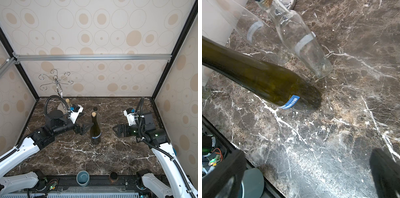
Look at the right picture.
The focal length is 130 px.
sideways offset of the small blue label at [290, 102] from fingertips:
3.5 centimeters left
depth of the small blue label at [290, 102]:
25.3 centimeters
